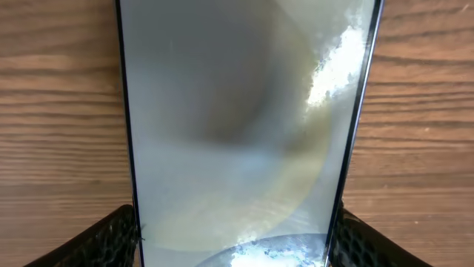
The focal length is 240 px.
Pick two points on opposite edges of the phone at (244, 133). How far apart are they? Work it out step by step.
Physical size ≈ 7.6 cm
Edge pixels: (127, 133), (355, 133)
Size in pixels = 355 − 127 = 228 px
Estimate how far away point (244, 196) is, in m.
0.088
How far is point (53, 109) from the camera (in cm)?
11.7
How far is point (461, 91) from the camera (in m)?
0.113
